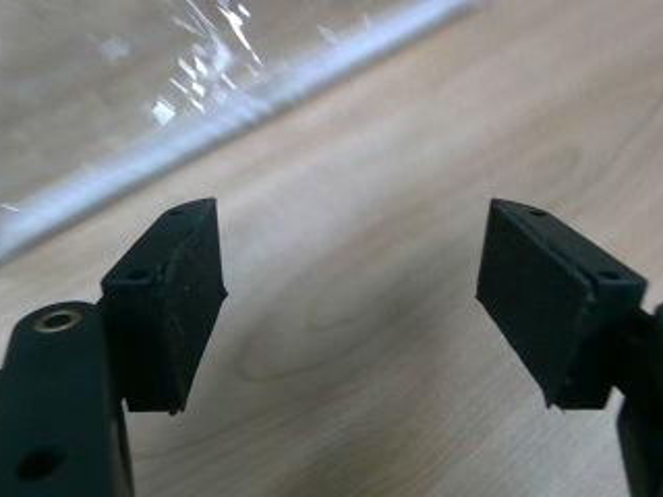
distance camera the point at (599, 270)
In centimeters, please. Approximately 7.3 centimeters.
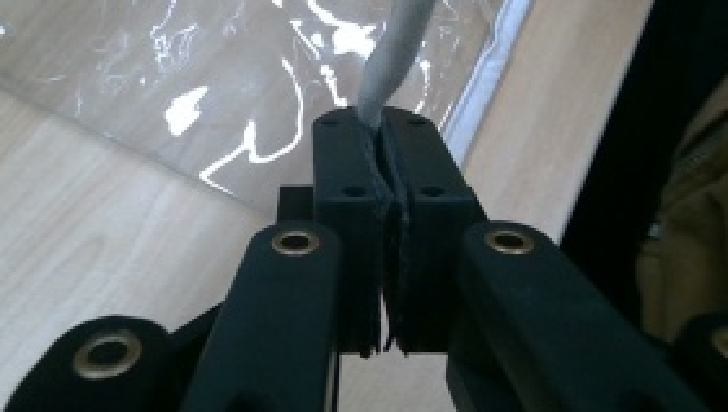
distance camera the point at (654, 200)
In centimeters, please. Approximately 23.5 centimeters.
